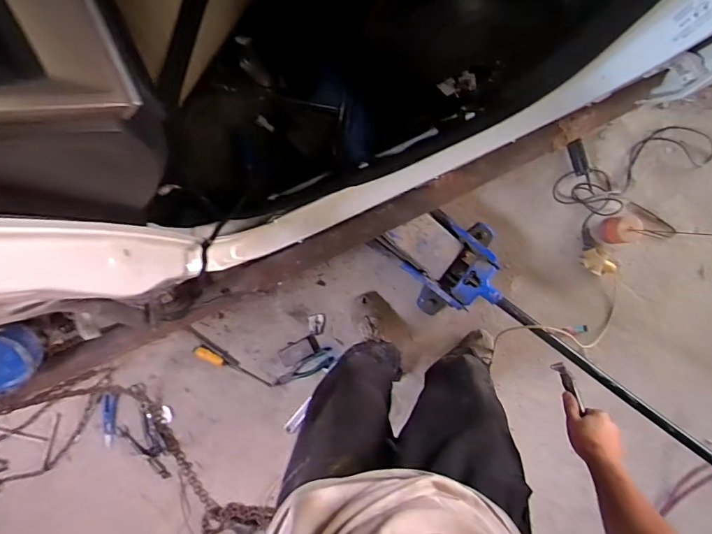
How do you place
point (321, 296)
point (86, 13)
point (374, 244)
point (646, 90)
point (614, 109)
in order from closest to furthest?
point (86, 13) < point (646, 90) < point (614, 109) < point (374, 244) < point (321, 296)

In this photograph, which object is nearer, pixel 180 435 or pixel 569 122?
pixel 569 122

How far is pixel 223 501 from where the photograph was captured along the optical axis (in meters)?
1.438

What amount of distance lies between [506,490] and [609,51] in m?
0.776

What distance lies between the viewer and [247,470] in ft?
4.745

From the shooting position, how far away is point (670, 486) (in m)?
1.278

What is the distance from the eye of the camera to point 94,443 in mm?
1461

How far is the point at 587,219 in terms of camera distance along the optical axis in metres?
1.248

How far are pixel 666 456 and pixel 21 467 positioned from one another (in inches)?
78.65

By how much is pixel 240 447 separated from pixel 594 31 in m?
1.473

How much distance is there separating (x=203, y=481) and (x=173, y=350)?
43.1cm

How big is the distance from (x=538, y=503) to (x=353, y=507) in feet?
3.770

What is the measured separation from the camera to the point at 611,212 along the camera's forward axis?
1.245 m

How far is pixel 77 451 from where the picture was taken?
4.819 ft

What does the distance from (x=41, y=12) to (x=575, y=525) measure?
163.5 centimetres

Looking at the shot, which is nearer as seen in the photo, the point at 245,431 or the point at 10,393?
the point at 10,393

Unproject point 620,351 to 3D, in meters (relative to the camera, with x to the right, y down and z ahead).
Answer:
(0.844, 0.271, 1.293)

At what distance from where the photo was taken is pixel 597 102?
90.2 centimetres

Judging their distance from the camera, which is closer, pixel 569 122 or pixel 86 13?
pixel 86 13

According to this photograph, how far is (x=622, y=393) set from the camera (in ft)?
3.564

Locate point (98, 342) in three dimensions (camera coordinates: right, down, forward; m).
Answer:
(-0.535, 0.159, 0.975)

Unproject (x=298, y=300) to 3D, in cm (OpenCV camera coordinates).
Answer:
(-17.5, 10.5, 139.9)

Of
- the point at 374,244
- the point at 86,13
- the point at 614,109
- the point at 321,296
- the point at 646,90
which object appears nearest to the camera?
the point at 86,13
